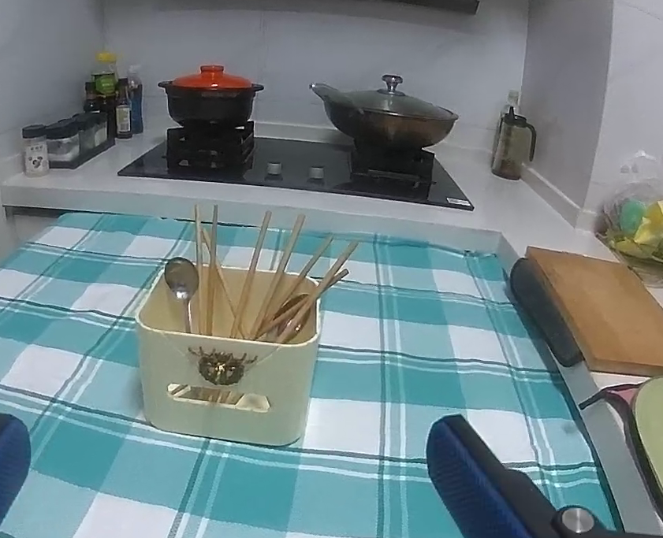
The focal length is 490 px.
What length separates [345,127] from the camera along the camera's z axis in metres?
1.05

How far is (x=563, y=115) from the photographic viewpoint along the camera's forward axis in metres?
1.04

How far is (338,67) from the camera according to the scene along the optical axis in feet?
4.23

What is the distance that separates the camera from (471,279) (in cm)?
81.8

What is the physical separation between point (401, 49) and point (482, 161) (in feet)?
1.31

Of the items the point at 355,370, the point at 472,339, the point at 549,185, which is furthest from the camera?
the point at 549,185

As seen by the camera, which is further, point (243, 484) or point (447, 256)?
point (447, 256)

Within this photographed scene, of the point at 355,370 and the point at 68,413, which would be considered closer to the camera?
the point at 68,413

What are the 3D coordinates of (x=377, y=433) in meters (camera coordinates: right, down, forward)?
(0.051, 0.166, 0.475)

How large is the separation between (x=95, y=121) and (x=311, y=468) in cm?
101.9

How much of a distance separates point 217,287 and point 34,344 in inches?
9.92

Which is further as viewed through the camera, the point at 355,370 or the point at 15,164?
the point at 15,164

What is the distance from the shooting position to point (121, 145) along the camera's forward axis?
3.827 ft

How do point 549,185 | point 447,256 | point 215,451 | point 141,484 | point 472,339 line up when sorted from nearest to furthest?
point 141,484 < point 215,451 < point 472,339 < point 447,256 < point 549,185

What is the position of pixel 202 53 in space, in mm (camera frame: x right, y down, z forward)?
(-346, -624, 1264)

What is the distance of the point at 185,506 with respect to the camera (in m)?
0.36

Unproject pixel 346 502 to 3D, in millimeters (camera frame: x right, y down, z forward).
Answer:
(21, 204, 394)

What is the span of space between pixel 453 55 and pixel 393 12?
205 millimetres

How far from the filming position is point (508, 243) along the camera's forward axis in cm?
83.4

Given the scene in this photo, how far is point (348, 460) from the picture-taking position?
17.28 inches

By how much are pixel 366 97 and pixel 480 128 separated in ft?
1.59

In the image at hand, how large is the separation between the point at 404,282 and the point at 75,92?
98.7 cm

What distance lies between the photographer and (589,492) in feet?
1.37
